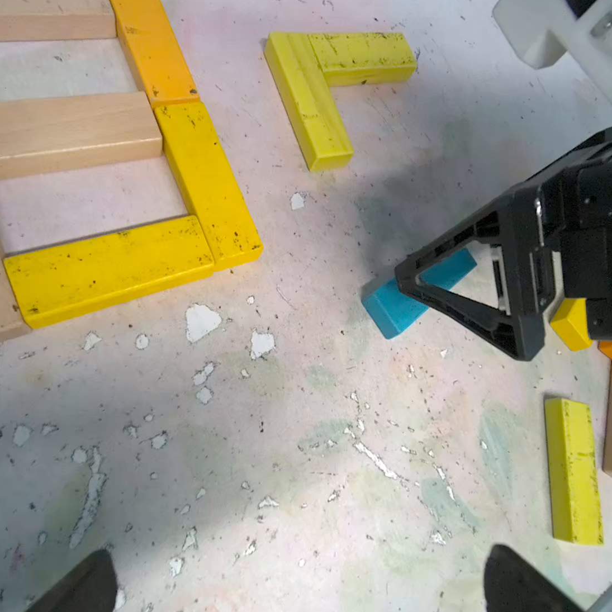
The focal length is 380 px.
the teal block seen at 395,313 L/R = right
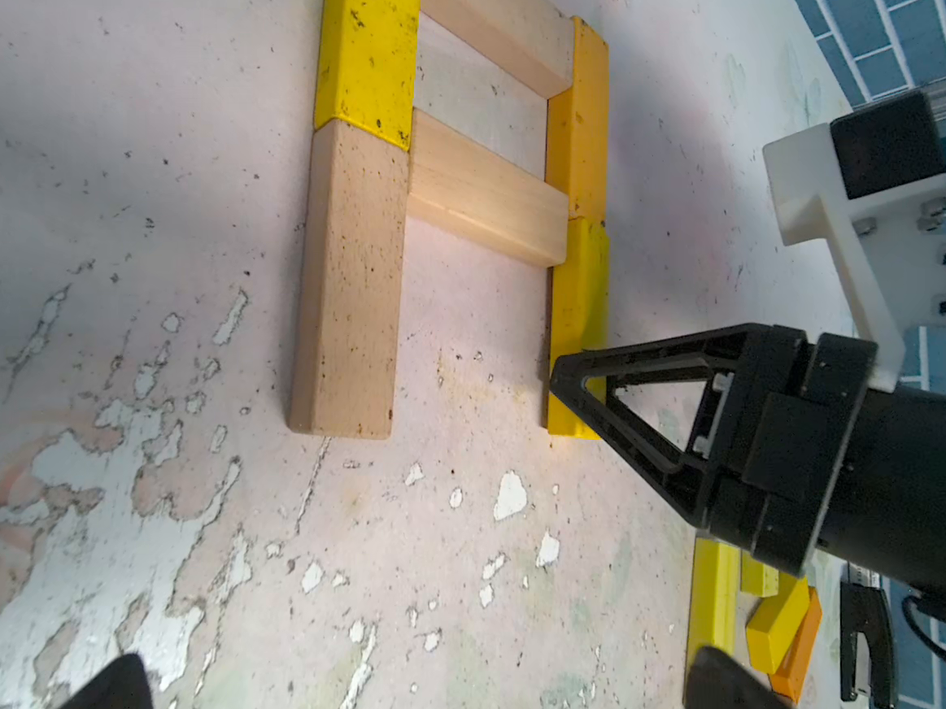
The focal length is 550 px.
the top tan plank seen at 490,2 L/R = right
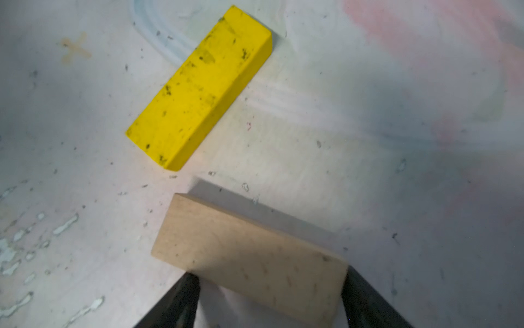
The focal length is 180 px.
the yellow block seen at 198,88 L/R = left
